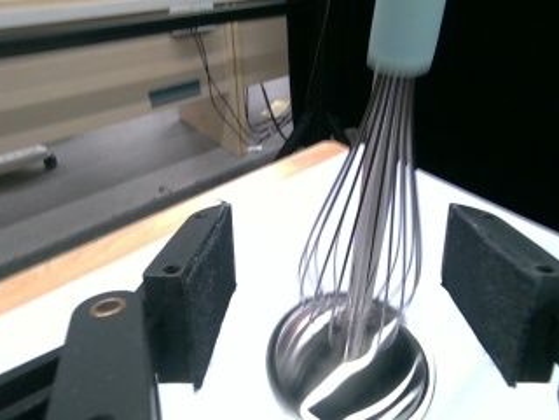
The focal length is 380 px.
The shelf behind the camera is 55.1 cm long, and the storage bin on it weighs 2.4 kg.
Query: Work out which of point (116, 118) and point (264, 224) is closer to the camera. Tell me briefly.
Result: Point (264, 224) is nearer.
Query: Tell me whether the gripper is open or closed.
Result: It is open.
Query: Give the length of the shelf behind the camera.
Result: 55.1 cm
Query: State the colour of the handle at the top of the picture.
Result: The handle is a pale blue-green.
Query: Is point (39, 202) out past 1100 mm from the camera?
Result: Yes
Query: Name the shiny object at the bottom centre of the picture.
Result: It is a round metal bowl.
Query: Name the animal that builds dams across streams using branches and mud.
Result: Beavers build dams across streams using branches and mud.
